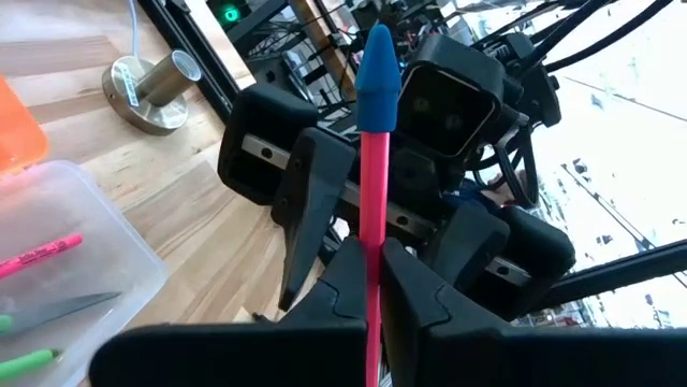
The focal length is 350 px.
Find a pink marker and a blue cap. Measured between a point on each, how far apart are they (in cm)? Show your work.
Pink marker: at (48, 251), depth ≈ 25.9 cm
Blue cap: at (378, 79), depth ≈ 8.3 cm
Difference in the image plane ≈ 24.2 cm
Depth difference = 25.9 - 8.3 = 17.6 cm
Distance = √(difference in the image plane² + depth difference²) = √(24.2² + 17.6²) = 29.9 cm
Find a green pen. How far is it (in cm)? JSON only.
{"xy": [32, 361], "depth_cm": 22.7}
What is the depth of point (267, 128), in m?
0.184
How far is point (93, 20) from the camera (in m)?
0.403
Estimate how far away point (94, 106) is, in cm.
35.8
